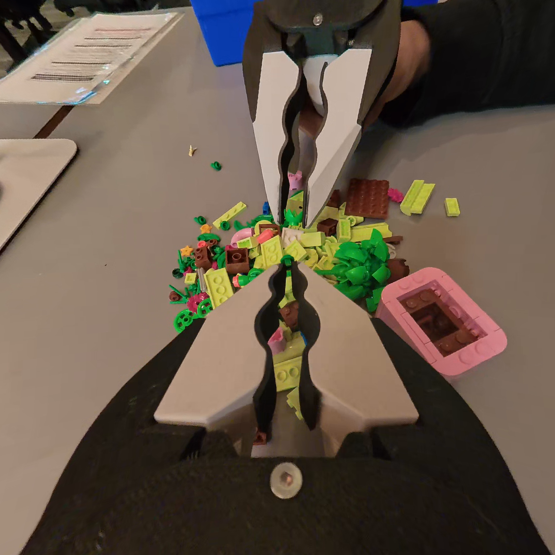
**Question:** Camera-to-blue bin at (226, 10) range?
(1) 14.2 centimetres
(2) 22.0 centimetres
(3) 34.1 centimetres
**Answer:** 3

**Question:** Along the viewing direction, how far away is the grey table at (88, 250)?
(1) 10.9 centimetres
(2) 24.5 centimetres
(3) 16.3 centimetres
**Answer:** 2

**Question:** Guess how far the printed sheet at (81, 59) is from the lens.
(1) 28.5 centimetres
(2) 46.6 centimetres
(3) 10.7 centimetres
(4) 17.5 centimetres
**Answer:** 2

**Question:** Tell me how far into the scene the spot at pixel (535, 465) sits, measured from the camera.
(1) 12.2 centimetres
(2) 24.8 centimetres
(3) 50.2 centimetres
**Answer:** 1

